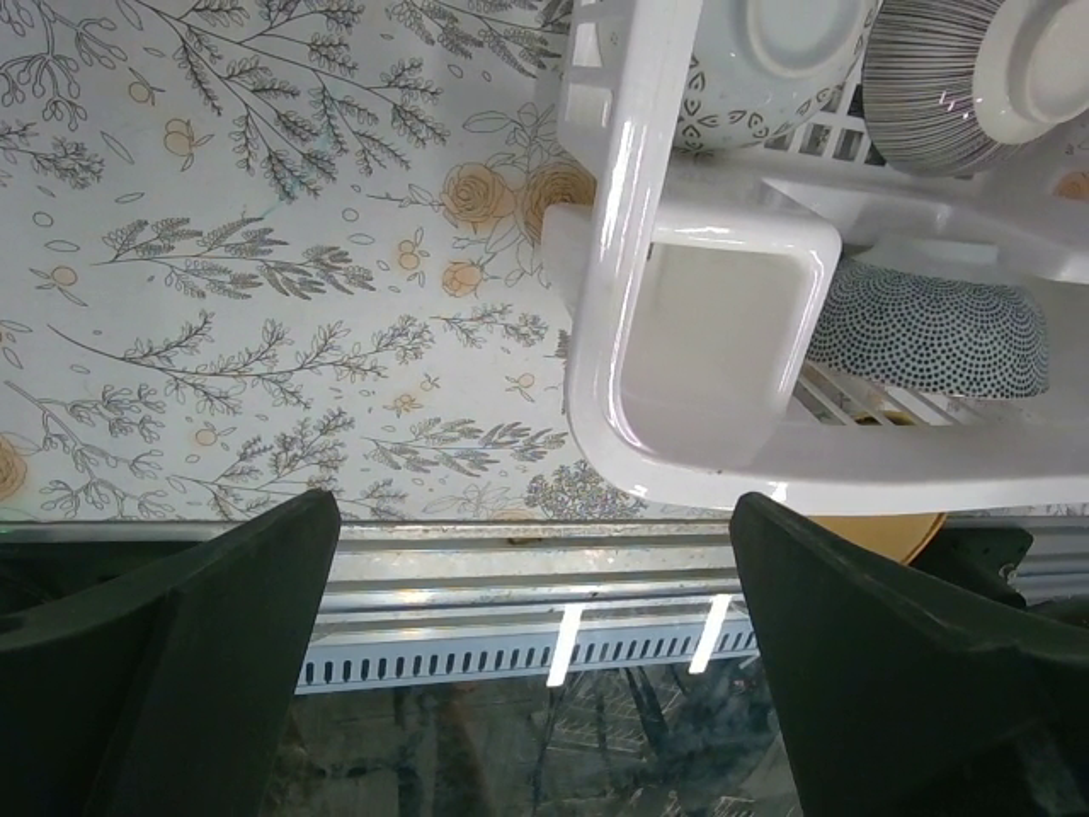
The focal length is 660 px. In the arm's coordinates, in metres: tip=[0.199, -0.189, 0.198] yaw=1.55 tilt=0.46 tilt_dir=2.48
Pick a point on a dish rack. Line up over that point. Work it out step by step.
Dish rack: at (671, 421)
Where the gripper would land: (421, 266)
Gap right in the picture: about 0.069 m
Gap up in the picture: about -0.026 m
Picture right, in the arm's axes = (cos(yaw), sin(yaw)) = (cos(1.55), sin(1.55)) = (0.021, 1.000)
Picture up, in the arm's axes = (-sin(yaw), cos(yaw)) = (-1.000, 0.021)
Move = gap right * picture right + gap up * picture up = 0.069 * (0.021, 1.000) + (-0.026) * (-1.000, 0.021) = (0.027, 0.068) m
Target = tip + move = (0.199, -0.189) + (0.027, 0.068) = (0.226, -0.121) m
Distance to move = sqrt(0.027^2 + 0.068^2) = 0.073 m
Lined up already (within 0.02 m)? 0.073 >= 0.02, so no
